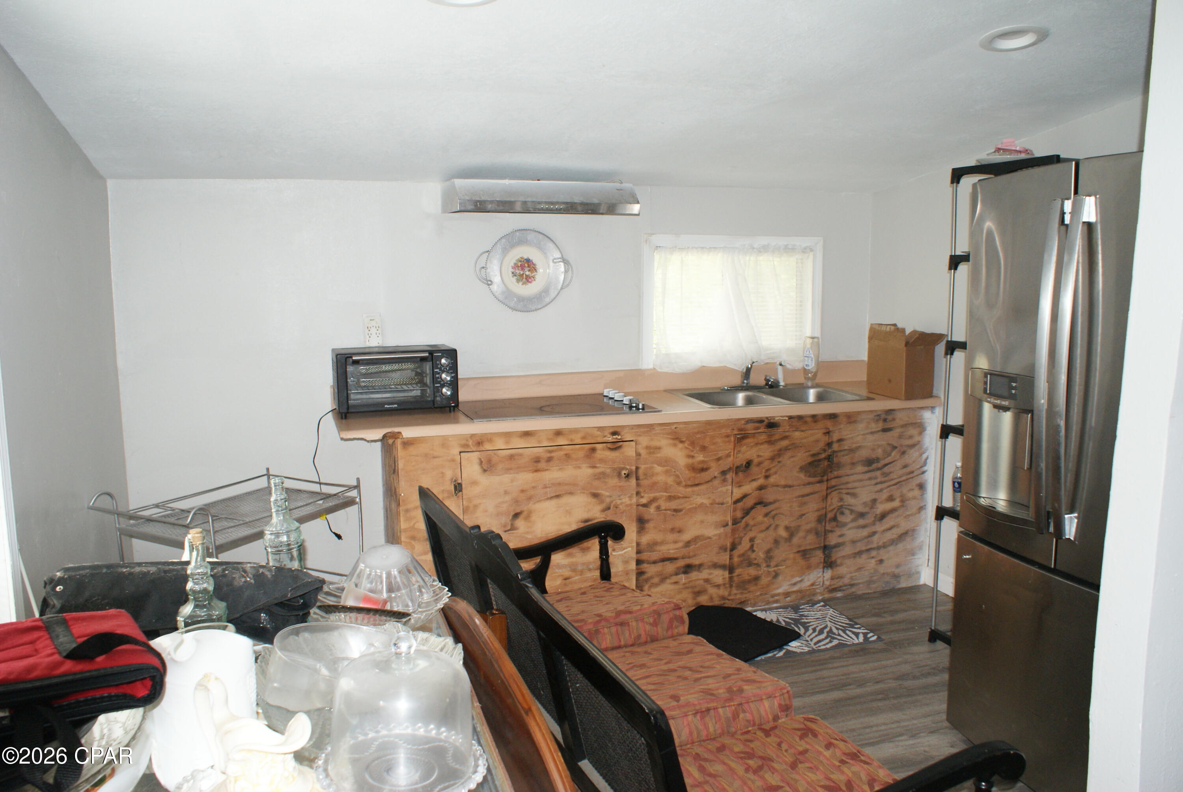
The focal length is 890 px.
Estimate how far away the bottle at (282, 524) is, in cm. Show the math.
Edges: (280, 476), (284, 566)
True span: about 20.4 cm
Apparent span = sqrt((284 - 280)^2 + (566 - 476)^2) = 90 px
Distance = focal length * true span / apparent span = 890 * 20.4 / 90 = 201.7 cm
